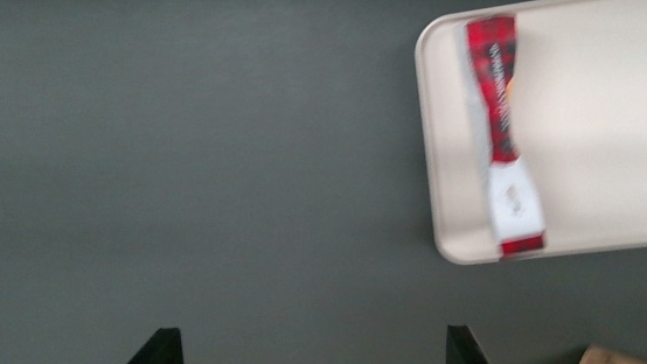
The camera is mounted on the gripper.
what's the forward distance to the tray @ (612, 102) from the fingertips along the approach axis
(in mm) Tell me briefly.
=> 320 mm forward.
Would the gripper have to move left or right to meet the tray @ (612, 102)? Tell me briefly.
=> The answer is right.
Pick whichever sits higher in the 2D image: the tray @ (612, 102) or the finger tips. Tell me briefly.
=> The tray @ (612, 102) is higher in the 2D image.
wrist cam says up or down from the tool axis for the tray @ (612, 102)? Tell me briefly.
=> The gripper should go up.
